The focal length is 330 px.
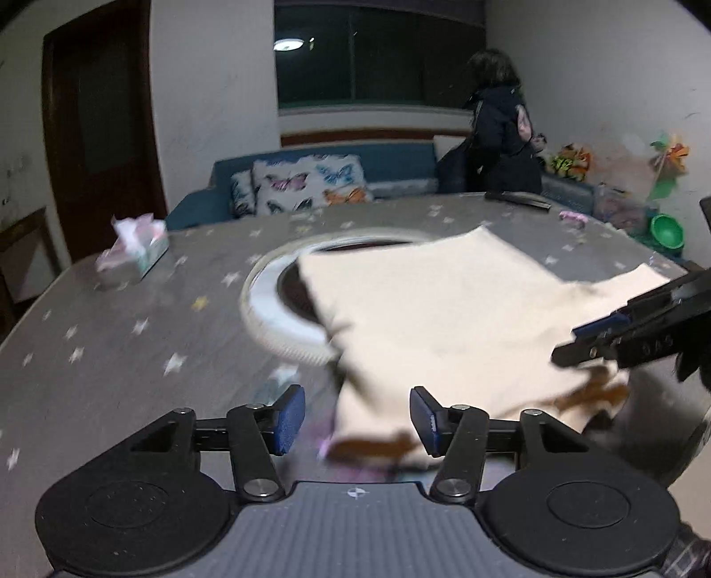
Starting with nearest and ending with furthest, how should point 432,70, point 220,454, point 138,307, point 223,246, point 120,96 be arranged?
point 220,454, point 138,307, point 223,246, point 120,96, point 432,70

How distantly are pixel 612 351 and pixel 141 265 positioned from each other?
0.547 meters

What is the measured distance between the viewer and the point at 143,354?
27.2 centimetres

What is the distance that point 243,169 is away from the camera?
5.515 ft

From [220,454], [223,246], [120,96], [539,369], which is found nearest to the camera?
[220,454]

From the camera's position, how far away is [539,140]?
6.917 ft

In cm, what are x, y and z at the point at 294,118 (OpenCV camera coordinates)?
(-47.5, -144.6, 214.0)

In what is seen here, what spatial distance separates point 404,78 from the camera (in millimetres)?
2371

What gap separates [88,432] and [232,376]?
0.139 metres

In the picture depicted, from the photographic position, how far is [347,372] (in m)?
0.239

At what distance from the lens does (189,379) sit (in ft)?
0.801

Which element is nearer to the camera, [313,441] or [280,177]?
[313,441]

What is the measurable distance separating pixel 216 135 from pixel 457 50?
237.1cm

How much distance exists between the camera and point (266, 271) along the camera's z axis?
0.415 m

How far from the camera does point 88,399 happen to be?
215 mm

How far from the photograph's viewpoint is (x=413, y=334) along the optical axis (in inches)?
11.23

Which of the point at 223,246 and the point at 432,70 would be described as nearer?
the point at 223,246

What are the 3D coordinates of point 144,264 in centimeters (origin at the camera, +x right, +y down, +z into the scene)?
(-32.1, -7.3, 42.0)

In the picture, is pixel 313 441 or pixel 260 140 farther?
pixel 260 140

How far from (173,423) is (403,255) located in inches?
14.86

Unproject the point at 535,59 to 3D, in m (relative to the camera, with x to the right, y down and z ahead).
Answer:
(1.476, -2.107, 1.848)

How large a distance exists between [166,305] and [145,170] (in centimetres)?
201.7

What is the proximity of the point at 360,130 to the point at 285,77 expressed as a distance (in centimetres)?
81.9
